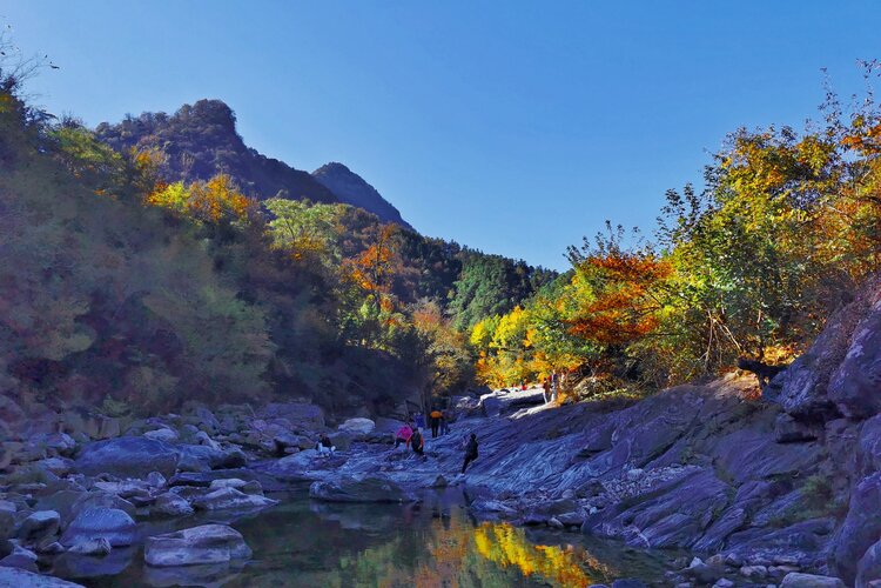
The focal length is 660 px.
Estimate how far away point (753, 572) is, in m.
8.75
